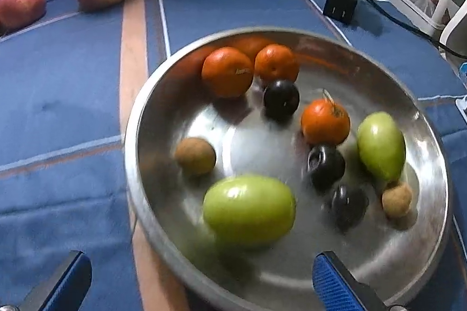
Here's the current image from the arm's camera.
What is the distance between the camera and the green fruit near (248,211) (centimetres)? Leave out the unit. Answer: 13.9
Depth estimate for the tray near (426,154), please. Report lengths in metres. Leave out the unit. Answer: 0.167
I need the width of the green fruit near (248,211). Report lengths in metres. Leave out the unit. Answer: 0.051
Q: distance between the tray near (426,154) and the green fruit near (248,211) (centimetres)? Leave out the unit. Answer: 16.0
